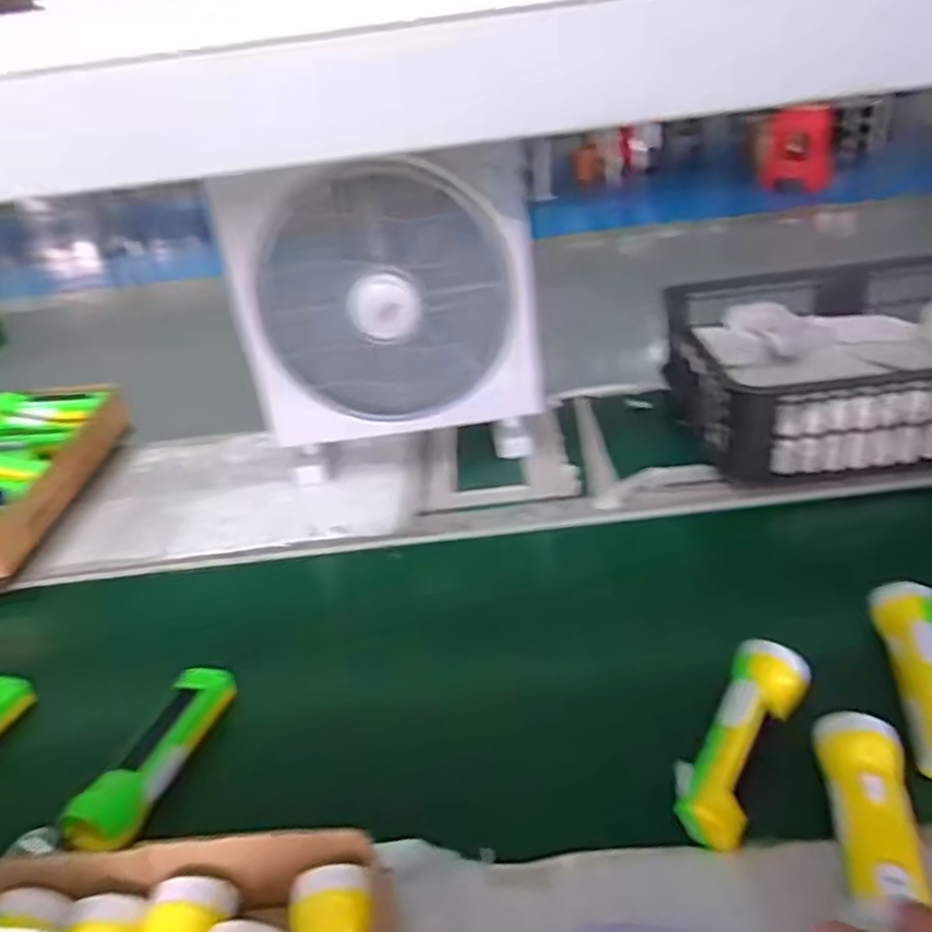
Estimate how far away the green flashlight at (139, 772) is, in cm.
61.3
